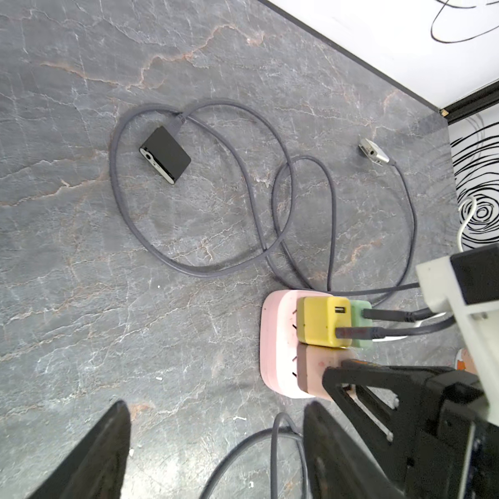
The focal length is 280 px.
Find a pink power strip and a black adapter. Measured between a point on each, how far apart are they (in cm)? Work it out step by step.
Pink power strip: at (277, 324), depth ≈ 27.0 cm
Black adapter: at (161, 149), depth ≈ 24.7 cm
Difference across the image ≈ 18.5 cm
Depth difference = 27.0 - 24.7 = 2.3 cm
Straight-line distance = √(difference across the image² + depth difference²) = √(18.5² + 2.3²) = 18.6 cm
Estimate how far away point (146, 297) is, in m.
0.24
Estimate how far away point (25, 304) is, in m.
0.20
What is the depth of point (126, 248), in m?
0.24
